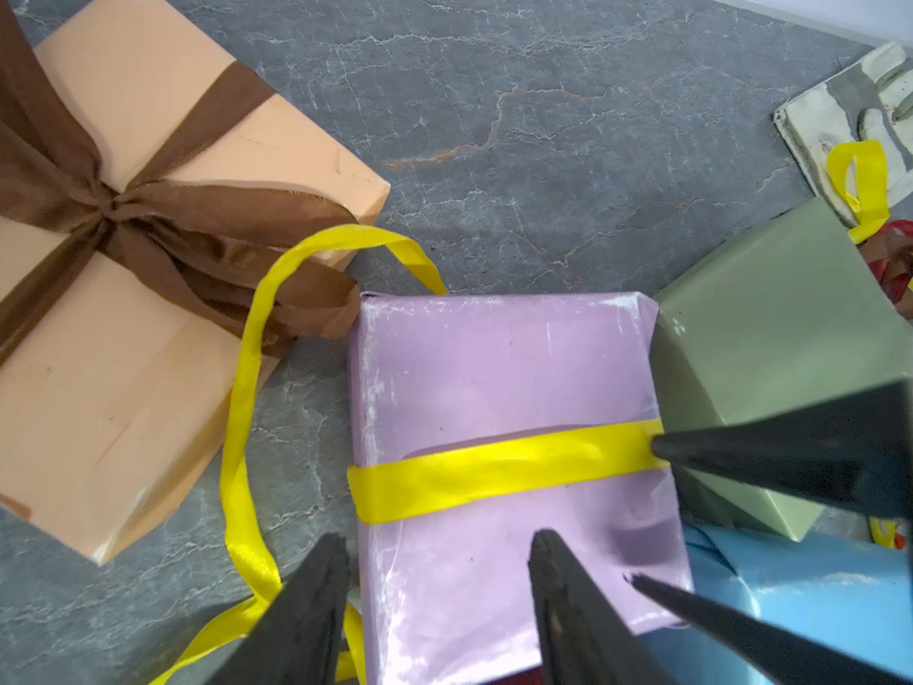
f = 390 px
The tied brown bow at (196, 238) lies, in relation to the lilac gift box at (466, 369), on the left side of it in the image.
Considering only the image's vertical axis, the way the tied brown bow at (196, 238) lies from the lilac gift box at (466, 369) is up.
